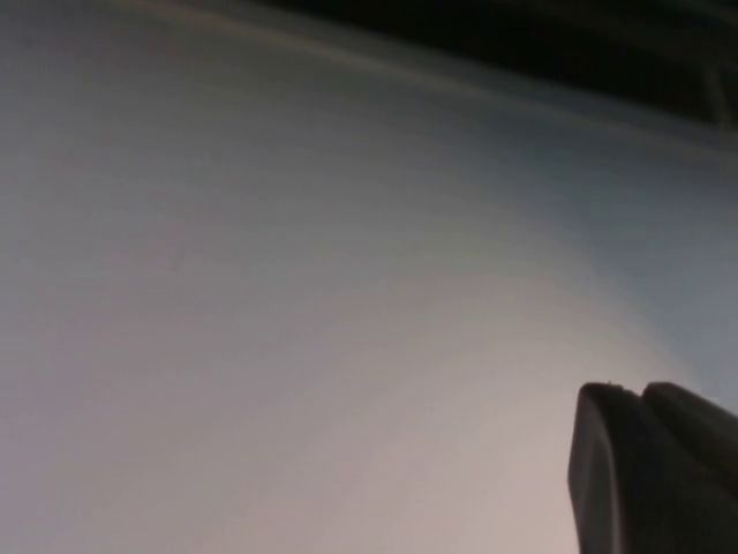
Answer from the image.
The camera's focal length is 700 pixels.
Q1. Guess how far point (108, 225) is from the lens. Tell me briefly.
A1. In this image, the depth of point (108, 225) is roughly 35.8 cm.

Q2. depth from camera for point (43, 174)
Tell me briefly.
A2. Point (43, 174) appears at a camera distance of 36.0 cm.

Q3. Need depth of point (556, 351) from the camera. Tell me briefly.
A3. Measured from the camera, point (556, 351) is 41.5 cm away.

